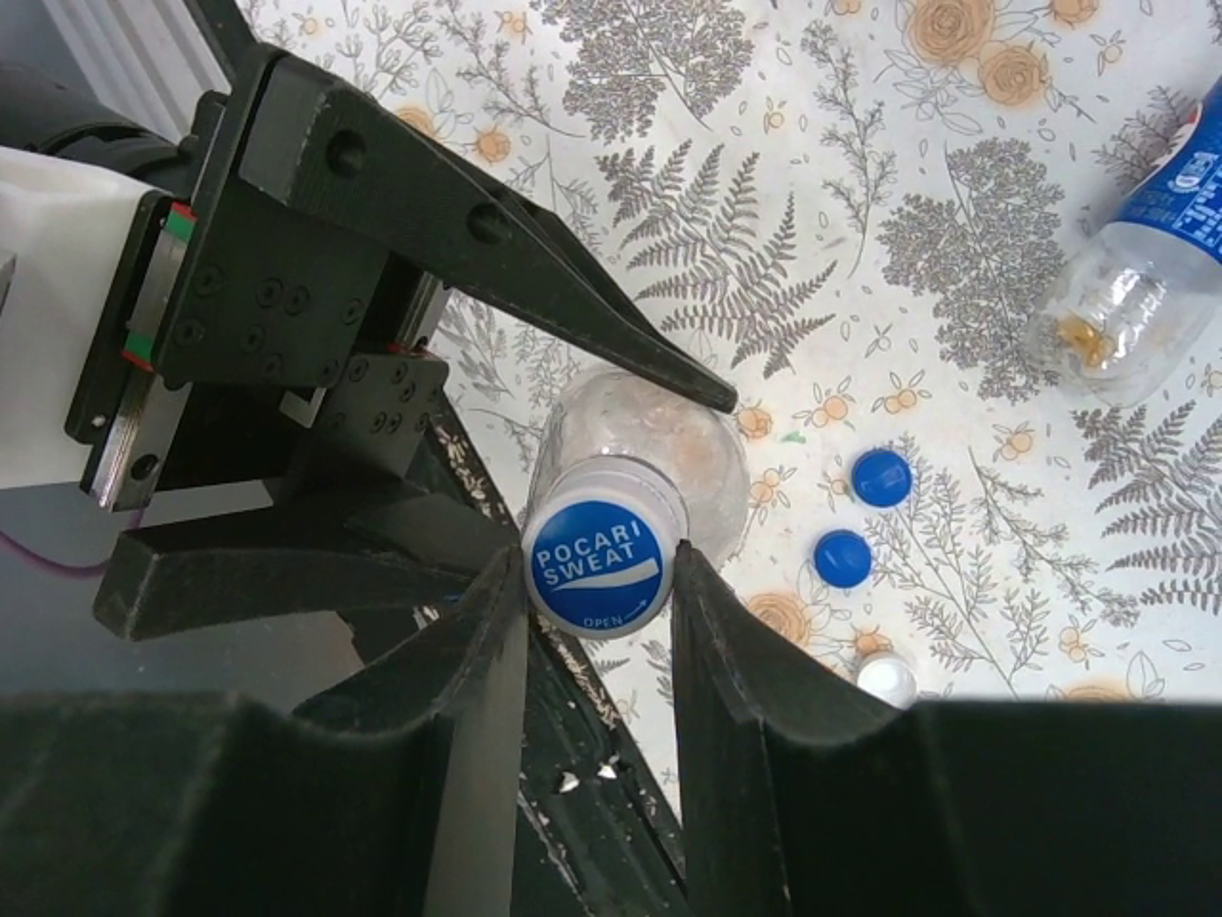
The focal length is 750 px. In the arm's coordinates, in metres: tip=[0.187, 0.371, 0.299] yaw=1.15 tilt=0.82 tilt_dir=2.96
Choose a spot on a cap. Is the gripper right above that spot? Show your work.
Cap: at (604, 558)
Spot straight below the gripper: (604, 563)
Offset right in the picture ≈ 0.003 m
Offset up in the picture ≈ 0.003 m
Picture right, in the arm's axes = (cos(yaw), sin(yaw)) = (cos(1.15), sin(1.15)) = (0.408, 0.913)
Picture up, in the arm's axes = (-sin(yaw), cos(yaw)) = (-0.913, 0.408)
Move = offset right × picture right + offset up × picture up = 0.003 × (0.408, 0.913) + 0.003 × (-0.913, 0.408) = (-0.002, 0.004) m
New position = tip + move = (0.187, 0.371) + (-0.002, 0.004) = (0.185, 0.375) m
Length of the move = √((-0.002)² + 0.004²) = 0.004 m
Lined up (within 0.02 m)? 0.004 < 0.02, so yes
